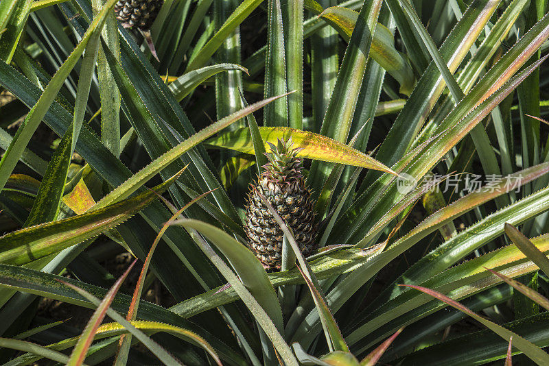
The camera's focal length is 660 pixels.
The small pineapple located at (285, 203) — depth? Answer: About 101.5 centimetres.
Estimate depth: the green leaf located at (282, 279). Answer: Roughly 100.7 centimetres.
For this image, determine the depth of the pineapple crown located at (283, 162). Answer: Its depth is about 99.3 centimetres.
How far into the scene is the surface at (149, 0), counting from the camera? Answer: About 147.0 centimetres from the camera.
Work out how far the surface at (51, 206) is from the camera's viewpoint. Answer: Maybe 105.0 centimetres.
